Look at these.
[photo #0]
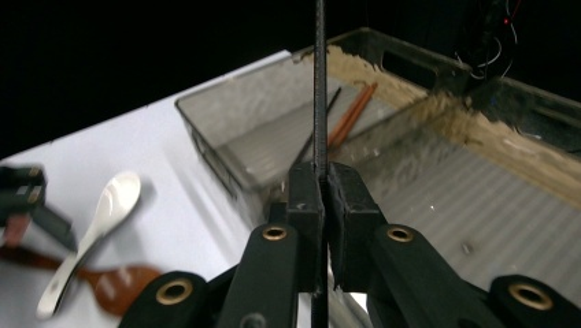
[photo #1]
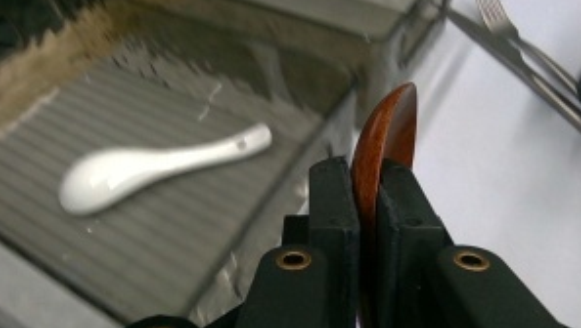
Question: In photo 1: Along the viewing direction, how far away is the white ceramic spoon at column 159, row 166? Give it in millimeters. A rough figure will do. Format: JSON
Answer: {"estimate_mm": 269}

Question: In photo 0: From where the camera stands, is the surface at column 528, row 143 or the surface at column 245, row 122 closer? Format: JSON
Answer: {"estimate": "surface at column 528, row 143"}

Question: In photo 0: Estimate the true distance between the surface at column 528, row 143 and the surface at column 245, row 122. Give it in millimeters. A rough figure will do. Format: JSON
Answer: {"estimate_mm": 293}

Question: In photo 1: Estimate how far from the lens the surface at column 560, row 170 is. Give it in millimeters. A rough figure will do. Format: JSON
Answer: {"estimate_mm": 260}

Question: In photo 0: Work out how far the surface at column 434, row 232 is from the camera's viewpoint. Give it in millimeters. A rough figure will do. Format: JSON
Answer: {"estimate_mm": 251}

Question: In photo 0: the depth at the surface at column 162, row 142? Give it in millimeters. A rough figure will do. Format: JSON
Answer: {"estimate_mm": 371}

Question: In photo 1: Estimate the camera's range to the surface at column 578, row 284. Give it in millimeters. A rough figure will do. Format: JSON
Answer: {"estimate_mm": 217}

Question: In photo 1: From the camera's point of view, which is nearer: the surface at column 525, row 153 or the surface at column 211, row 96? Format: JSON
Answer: {"estimate": "surface at column 525, row 153"}

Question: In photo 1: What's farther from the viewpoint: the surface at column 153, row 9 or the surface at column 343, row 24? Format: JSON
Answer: {"estimate": "surface at column 343, row 24"}

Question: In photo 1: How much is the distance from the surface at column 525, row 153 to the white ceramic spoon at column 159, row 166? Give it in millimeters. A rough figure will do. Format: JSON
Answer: {"estimate_mm": 236}

